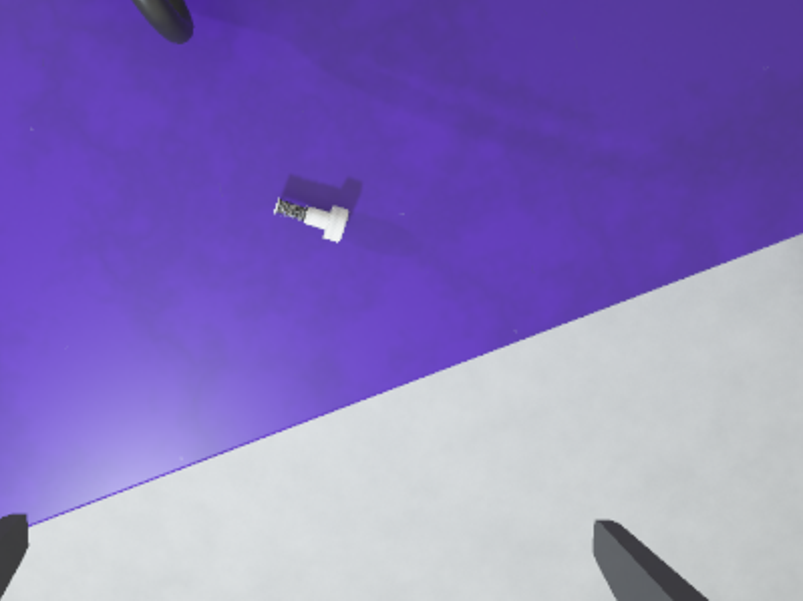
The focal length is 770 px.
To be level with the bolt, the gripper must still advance 25.3 centimetres.
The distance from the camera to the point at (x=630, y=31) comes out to 33.5 centimetres.
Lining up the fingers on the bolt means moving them 0.2 centimetres right and 0.7 centimetres up.
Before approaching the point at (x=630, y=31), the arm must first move 13.8 centimetres right and 8.8 centimetres up.
